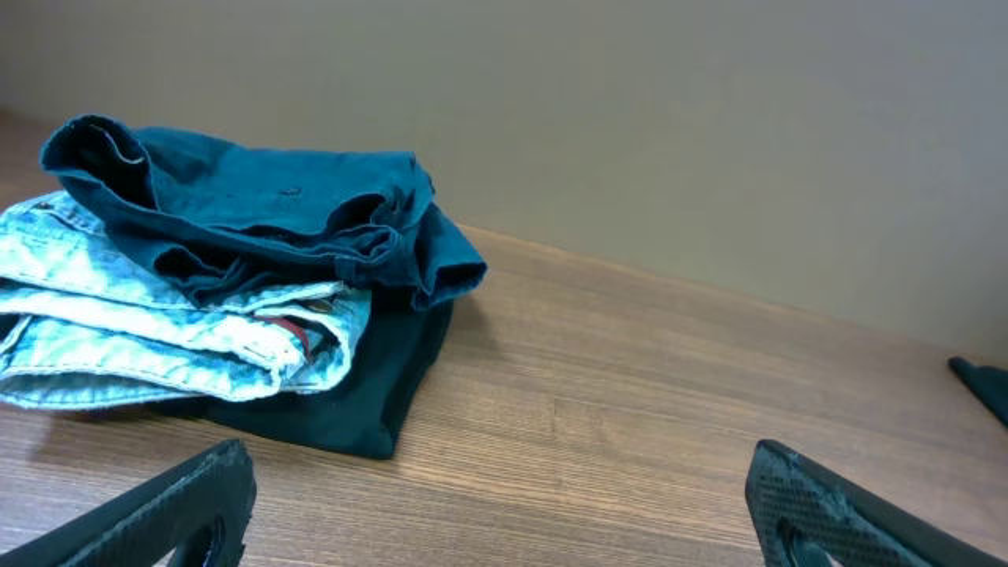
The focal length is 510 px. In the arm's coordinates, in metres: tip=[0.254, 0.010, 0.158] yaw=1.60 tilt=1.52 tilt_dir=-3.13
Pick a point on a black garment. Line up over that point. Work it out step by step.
Black garment: pixel (370, 386)
Going straight down, the gripper lands: below the image
Offset right in the image: about -0.042 m
Offset up in the image: about 0.168 m
Image right, in the arm's axes = (cos(yaw), sin(yaw)) = (cos(1.60), sin(1.60)) = (-0.029, 1.000)
Image up, in the arm's axes = (-sin(yaw), cos(yaw)) = (-1.000, -0.029)
Move = offset right * image right + offset up * image up = -0.042 * (-0.029, 1.000) + 0.168 * (-1.000, -0.029) = (-0.167, -0.047) m
Target = tip + move = (0.254, 0.010) + (-0.167, -0.047) = (0.087, -0.037) m
Length of the move = sqrt((-0.167)^2 + (-0.047)^2) = 0.173 m
Lined up already (within 0.02 m)? 0.173 >= 0.02, so no
